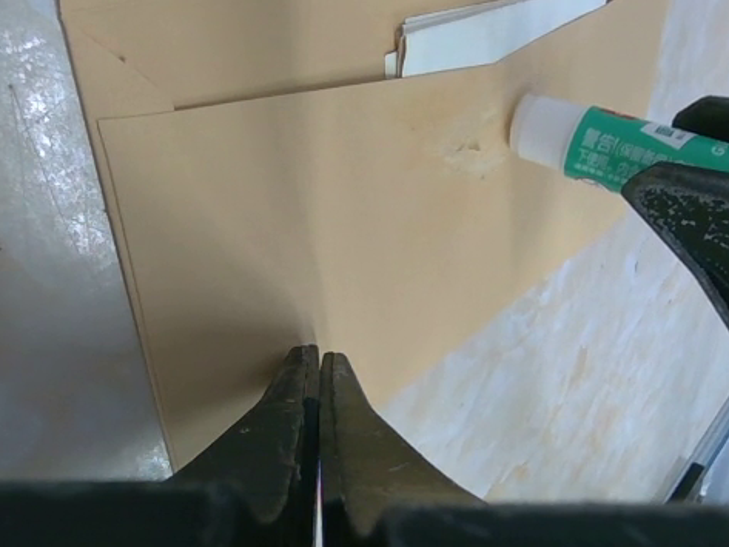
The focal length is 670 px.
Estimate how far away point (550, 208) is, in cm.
22.3
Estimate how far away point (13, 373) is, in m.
0.10
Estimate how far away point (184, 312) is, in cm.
12.5
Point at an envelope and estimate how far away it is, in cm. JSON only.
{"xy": [335, 221], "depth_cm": 14.7}
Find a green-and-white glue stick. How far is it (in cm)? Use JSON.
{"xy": [584, 140], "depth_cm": 17.1}
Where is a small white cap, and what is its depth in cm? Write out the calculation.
Position in the image: (547, 117)
Endpoints: (531, 161), (555, 99)
Apparent span = √((555 - 531)² + (161 - 99)²) = 66 px
Physical span ≈ 1.7 cm
Depth = focal length · physical span / apparent span = 670 · 1.7 / 66 = 17.3 cm
